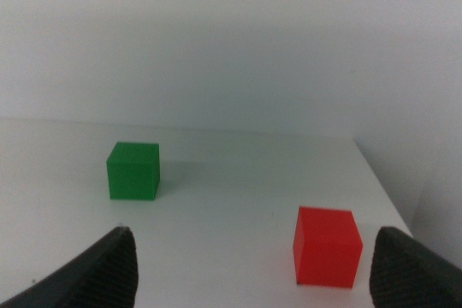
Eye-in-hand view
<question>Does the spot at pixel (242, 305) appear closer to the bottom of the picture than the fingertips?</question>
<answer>Yes</answer>
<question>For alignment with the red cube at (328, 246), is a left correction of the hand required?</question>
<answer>No</answer>
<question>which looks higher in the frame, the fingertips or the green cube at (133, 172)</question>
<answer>The green cube at (133, 172)</answer>
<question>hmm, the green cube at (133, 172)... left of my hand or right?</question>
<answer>Left</answer>
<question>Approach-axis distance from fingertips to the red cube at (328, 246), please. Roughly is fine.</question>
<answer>Roughly 18 cm</answer>
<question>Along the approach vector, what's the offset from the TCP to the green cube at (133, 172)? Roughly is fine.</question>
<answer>Roughly 30 cm</answer>
